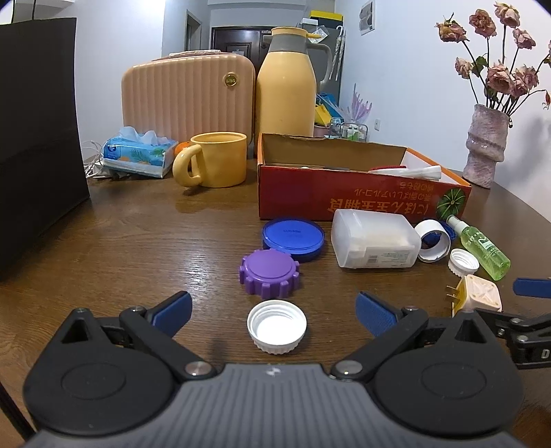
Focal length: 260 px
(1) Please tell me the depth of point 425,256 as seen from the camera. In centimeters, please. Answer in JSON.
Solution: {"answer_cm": 26.0}
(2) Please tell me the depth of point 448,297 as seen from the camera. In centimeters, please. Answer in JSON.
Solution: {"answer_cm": 21.1}
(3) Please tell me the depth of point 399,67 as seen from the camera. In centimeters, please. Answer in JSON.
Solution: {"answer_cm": 133.2}
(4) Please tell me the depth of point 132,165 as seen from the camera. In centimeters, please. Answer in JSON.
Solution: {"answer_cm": 41.8}
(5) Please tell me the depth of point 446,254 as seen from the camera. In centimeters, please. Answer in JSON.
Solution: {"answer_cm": 24.8}
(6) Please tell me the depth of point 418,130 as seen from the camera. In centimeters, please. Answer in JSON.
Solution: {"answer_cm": 124.1}
